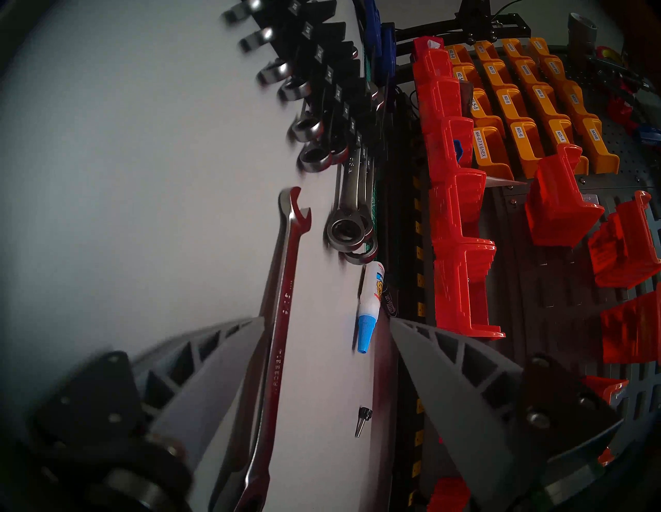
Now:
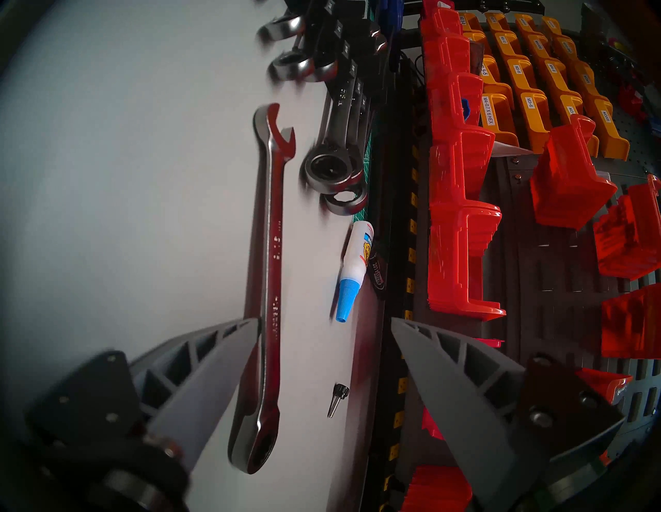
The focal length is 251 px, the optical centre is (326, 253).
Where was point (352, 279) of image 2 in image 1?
[369, 314]
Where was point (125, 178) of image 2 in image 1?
[221, 279]
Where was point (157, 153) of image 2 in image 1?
[237, 256]
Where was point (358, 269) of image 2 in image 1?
[374, 305]
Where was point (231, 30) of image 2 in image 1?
[269, 141]
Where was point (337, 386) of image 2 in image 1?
[361, 409]
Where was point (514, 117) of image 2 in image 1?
[507, 146]
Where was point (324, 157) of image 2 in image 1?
[342, 221]
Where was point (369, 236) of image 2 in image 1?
[380, 274]
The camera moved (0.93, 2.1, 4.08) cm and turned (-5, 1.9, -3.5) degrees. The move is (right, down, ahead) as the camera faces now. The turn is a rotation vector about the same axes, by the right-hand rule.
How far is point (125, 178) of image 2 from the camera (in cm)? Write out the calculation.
Same point in image 1: (221, 279)
Lens distortion: too large to triangulate
Depth ≈ 6.6 cm
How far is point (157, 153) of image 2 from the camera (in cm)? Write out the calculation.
Same point in image 1: (237, 256)
Lens distortion: too large to triangulate
Depth ≈ 7.5 cm
